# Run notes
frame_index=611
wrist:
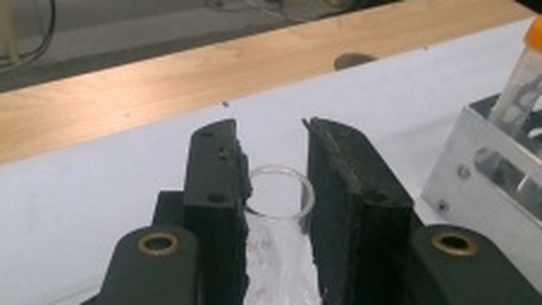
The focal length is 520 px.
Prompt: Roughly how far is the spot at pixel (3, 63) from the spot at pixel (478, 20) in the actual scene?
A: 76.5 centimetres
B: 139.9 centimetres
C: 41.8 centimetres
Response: B

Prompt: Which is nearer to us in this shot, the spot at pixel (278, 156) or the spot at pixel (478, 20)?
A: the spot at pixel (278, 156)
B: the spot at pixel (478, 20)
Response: A

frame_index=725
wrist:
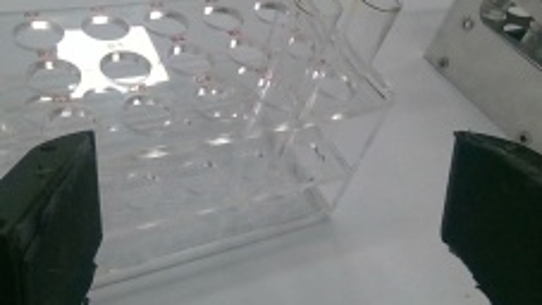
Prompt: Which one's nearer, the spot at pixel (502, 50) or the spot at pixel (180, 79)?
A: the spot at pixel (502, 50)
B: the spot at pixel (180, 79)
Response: B

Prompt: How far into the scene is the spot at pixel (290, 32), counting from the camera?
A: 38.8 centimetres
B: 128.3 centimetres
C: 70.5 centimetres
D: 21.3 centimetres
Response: D

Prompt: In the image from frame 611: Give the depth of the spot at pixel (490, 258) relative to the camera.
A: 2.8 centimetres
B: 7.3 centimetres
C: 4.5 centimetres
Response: B

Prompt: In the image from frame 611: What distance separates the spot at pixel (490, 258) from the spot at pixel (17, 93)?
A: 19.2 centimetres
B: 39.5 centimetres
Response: B

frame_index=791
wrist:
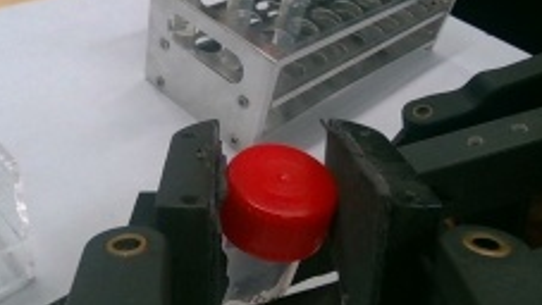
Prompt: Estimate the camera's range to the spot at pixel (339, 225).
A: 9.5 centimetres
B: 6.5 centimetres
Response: A

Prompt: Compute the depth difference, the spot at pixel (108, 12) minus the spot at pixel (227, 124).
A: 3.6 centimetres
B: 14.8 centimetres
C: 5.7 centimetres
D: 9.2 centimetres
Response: D

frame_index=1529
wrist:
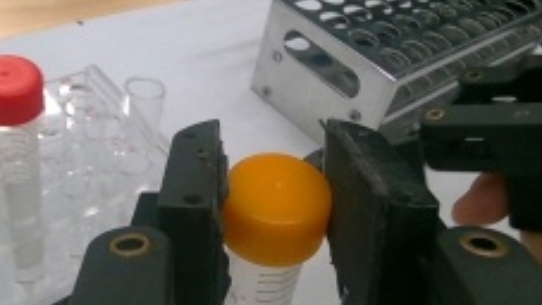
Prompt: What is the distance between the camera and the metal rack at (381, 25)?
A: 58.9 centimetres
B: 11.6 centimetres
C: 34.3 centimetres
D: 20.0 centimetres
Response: C

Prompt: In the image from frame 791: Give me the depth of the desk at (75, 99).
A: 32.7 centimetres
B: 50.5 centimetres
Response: A

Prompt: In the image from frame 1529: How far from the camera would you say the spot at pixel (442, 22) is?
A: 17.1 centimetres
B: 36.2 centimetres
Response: B

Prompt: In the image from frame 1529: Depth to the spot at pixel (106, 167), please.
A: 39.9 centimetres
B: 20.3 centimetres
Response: B

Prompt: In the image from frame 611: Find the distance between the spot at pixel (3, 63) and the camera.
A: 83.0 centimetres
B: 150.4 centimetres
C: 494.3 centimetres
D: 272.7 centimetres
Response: B

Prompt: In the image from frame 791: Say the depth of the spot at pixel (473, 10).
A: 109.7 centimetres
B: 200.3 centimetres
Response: A

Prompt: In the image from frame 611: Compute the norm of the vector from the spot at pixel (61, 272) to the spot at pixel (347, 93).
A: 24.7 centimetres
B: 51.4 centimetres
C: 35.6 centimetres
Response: A

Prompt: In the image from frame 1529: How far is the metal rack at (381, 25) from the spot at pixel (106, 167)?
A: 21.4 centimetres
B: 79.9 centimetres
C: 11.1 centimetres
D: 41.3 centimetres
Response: A

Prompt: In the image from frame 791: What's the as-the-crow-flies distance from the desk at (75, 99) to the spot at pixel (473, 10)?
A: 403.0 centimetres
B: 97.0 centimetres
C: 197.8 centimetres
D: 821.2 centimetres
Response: B

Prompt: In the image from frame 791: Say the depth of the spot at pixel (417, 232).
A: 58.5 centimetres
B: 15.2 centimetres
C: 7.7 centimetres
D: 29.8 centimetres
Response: C

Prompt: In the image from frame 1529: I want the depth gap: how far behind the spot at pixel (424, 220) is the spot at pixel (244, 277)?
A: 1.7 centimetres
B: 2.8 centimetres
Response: B

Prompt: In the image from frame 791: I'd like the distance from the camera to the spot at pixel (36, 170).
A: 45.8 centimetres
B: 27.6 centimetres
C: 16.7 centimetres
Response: B

